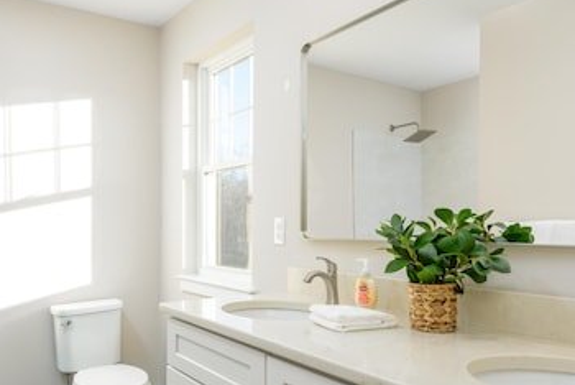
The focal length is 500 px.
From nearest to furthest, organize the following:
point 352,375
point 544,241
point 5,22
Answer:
point 352,375 < point 544,241 < point 5,22

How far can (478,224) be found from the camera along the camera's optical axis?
1382 millimetres

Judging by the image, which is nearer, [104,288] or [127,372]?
[127,372]

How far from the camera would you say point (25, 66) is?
281 cm

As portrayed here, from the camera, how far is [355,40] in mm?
1852

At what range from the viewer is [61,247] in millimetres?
2850

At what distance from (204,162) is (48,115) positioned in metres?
0.93

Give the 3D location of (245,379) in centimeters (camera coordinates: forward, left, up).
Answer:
(135, 12, -52)

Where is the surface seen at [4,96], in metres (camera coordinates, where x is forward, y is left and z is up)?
(2.73, 1.58, 0.53)

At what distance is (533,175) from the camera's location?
134 centimetres

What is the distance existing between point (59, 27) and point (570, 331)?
2966 millimetres

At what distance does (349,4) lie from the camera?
1.88m

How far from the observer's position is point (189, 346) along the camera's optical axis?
1.64m

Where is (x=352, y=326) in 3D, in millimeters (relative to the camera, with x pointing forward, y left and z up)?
(1366, -177, -372)

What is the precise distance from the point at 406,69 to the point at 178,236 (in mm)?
1826

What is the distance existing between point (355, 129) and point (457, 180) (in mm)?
472

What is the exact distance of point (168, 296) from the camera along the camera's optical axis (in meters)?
3.09

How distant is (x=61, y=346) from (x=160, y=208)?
1028mm

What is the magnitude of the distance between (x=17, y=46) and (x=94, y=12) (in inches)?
20.2

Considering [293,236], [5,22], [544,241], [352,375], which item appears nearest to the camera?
[352,375]

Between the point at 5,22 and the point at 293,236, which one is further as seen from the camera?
the point at 5,22

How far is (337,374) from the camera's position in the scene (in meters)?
1.02
